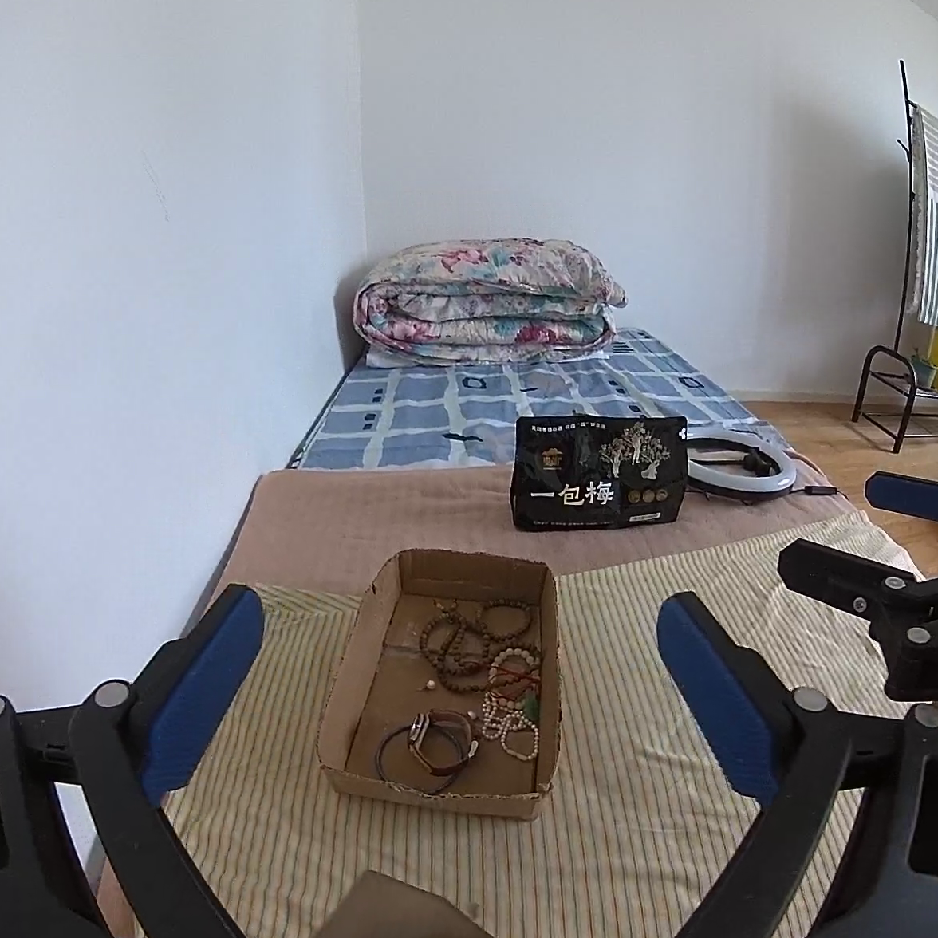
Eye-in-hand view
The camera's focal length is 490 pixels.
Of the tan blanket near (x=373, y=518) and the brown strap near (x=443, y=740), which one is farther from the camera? the tan blanket
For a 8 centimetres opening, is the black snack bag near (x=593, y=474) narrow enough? no
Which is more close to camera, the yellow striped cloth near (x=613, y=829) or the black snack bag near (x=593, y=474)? the yellow striped cloth
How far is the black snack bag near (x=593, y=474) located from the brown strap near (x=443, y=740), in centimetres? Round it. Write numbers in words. thirty-eight centimetres
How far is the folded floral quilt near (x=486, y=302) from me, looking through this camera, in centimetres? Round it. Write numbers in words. one hundred twenty-eight centimetres
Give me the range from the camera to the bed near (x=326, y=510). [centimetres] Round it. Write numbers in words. sixty-nine centimetres
